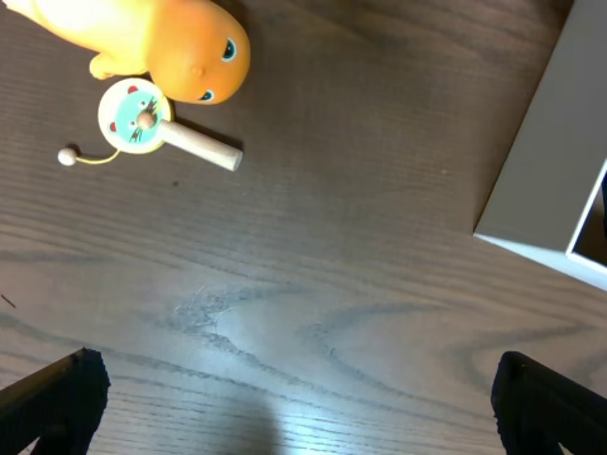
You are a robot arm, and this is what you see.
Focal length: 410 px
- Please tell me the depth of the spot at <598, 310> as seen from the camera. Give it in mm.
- ~316 mm.
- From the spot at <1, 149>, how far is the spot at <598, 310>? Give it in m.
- ~0.454 m.
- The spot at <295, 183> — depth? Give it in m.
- ~0.294 m.
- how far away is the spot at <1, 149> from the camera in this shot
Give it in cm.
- ~28.0 cm.
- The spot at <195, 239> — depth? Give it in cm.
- ~29.4 cm.
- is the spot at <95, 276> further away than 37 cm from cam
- No.
